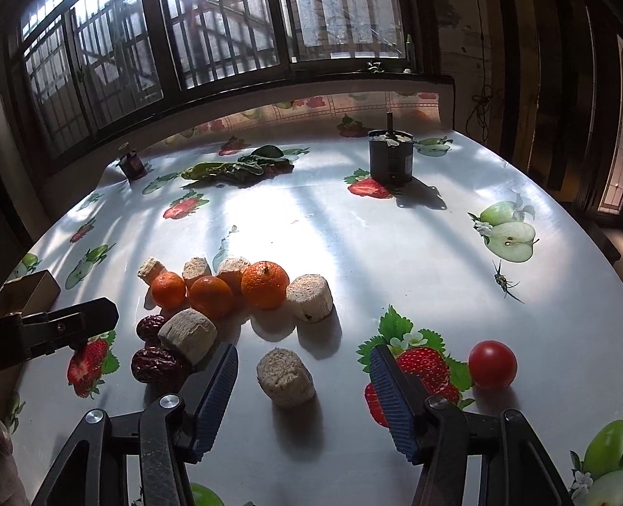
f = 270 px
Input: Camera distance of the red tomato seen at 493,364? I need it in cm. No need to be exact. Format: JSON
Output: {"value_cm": 11}
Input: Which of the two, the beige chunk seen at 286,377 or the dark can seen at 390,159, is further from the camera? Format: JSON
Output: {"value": "dark can"}
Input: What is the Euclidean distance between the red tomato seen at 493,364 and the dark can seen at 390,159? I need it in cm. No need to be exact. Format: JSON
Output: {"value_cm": 26}
